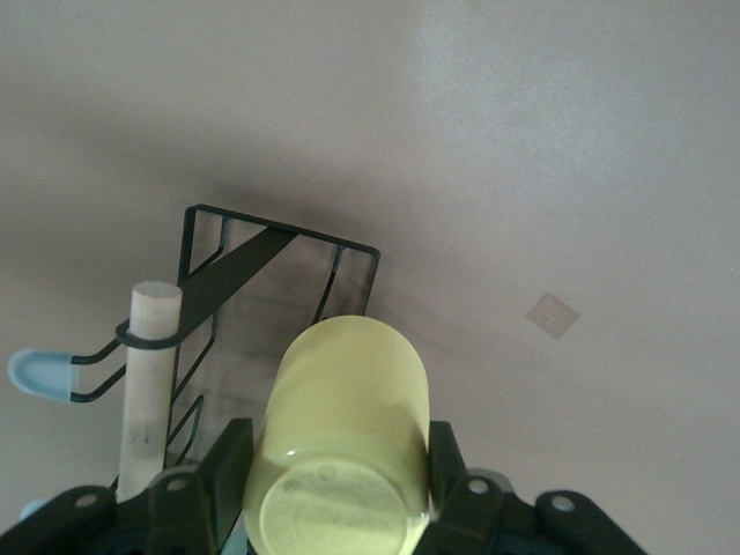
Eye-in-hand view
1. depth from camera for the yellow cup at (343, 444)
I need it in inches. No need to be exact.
About 5 in
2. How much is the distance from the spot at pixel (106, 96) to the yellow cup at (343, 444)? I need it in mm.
About 278 mm
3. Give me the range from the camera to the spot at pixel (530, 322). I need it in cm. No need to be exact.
About 31 cm
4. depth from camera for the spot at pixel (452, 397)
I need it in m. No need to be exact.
About 0.33 m
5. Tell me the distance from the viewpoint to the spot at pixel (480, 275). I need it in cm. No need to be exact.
About 30 cm
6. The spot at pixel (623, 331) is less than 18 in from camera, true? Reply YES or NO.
YES
